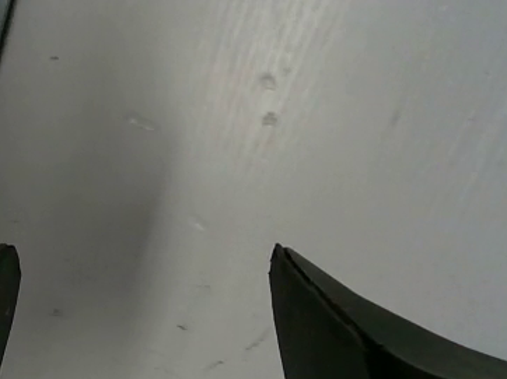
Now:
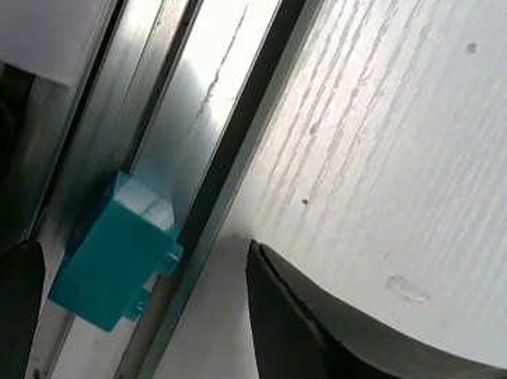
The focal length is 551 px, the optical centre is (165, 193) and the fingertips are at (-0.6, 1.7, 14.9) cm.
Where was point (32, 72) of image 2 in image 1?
out of view
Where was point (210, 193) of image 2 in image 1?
out of view
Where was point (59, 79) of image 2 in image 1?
out of view
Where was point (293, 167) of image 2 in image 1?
[41, 31]
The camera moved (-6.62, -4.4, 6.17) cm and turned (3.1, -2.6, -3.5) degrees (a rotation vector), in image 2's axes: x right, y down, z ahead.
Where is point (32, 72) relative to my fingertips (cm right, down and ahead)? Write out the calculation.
Same point in image 1: out of view, so can't triangulate
Depth by eye ≈ 13.3 cm
Right of the camera = (x - centre x) × depth / focal length = (32 - 165) × 13.3 / 551 = -3.2 cm
Down from the camera = (y - centre y) × depth / focal length = (72 - 193) × 13.3 / 551 = -2.9 cm
From the fingertips = (right, down, depth) - fingertips = (-3.2, -2.9, 13.3) - (-0.6, 1.7, 14.9) = (-2.6, -4.6, -1.6) cm
Is that point where the fingertips would close? no
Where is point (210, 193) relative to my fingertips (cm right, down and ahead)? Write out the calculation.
Same point in image 1: out of view, so can't triangulate
Depth by eye ≈ 15.0 cm
Right of the camera = (x - centre x) × depth / focal length = (210 - 165) × 15.0 / 551 = 1.2 cm
Down from the camera = (y - centre y) × depth / focal length = (193 - 193) × 15.0 / 551 = 0.0 cm
From the fingertips = (right, down, depth) - fingertips = (1.2, 0.0, 15.0) - (-0.6, 1.7, 14.9) = (1.8, -1.7, 0.1) cm
Is that point where the fingertips would close? maybe
